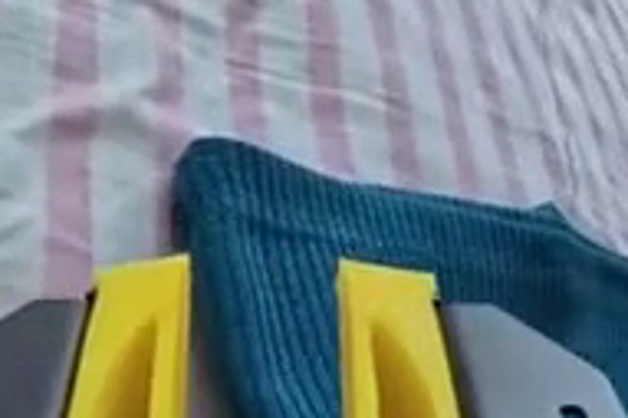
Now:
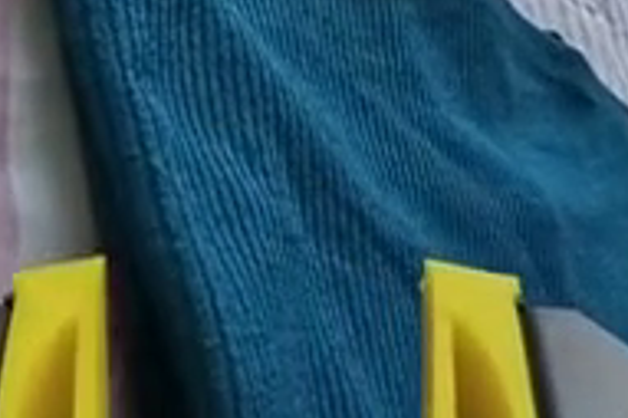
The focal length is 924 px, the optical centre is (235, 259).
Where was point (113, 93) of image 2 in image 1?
out of view
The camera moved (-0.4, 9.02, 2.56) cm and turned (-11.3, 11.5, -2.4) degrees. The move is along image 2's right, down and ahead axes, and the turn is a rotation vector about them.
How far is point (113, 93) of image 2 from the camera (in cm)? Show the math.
Match in image 1: out of view, so can't triangulate
Estimated depth ≈ 29.4 cm
